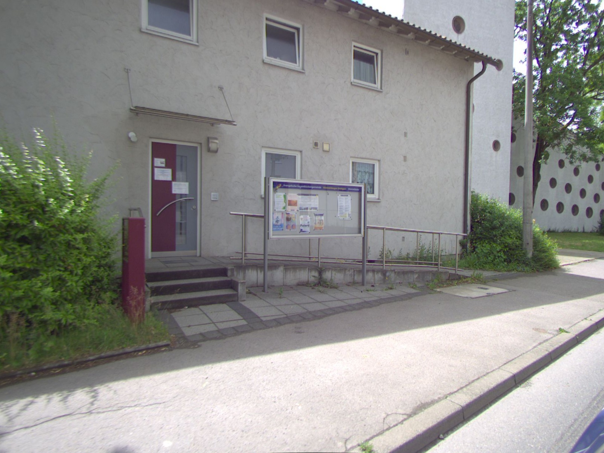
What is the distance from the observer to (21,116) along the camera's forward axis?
592 cm

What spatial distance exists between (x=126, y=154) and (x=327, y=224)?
148 inches

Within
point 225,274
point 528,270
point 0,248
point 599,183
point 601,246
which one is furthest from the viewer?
point 599,183

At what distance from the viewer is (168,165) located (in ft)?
23.4

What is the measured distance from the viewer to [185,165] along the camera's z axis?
7355mm

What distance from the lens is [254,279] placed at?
6.57 metres

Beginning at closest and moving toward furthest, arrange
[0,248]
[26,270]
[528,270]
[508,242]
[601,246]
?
[0,248] < [26,270] < [528,270] < [508,242] < [601,246]

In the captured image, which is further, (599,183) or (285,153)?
(599,183)

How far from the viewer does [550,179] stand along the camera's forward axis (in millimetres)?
31348

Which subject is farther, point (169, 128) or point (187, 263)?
point (169, 128)

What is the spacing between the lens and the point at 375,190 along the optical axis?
9602 mm

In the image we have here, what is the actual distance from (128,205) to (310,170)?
384cm

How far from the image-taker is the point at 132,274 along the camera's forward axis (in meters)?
4.21

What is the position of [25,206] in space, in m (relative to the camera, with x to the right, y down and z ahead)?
(-2.58, -0.18, 3.59)

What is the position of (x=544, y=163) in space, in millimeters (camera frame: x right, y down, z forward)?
(20593, -5151, 31046)

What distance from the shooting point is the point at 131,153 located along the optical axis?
6722 mm

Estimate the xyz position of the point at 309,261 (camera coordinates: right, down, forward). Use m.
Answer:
(0.16, 0.72, 8.14)

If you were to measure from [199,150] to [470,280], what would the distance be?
6408 mm

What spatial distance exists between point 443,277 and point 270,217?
14.2ft

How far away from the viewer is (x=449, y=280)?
7948 millimetres

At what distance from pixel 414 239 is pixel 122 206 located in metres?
7.29

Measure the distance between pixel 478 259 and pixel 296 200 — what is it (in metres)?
6.26
